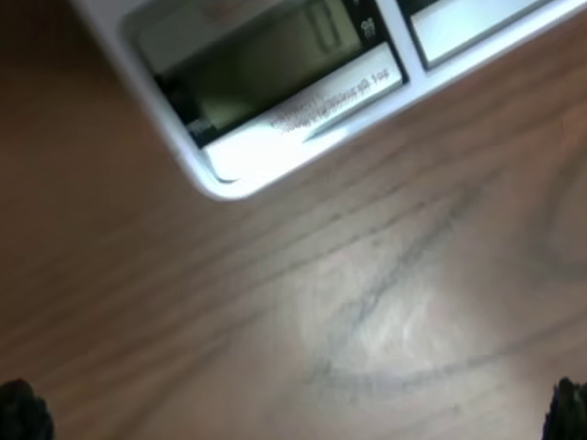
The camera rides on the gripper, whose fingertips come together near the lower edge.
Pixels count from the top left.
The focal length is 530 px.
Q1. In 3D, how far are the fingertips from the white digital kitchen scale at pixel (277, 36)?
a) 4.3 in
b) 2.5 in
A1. a) 4.3 in

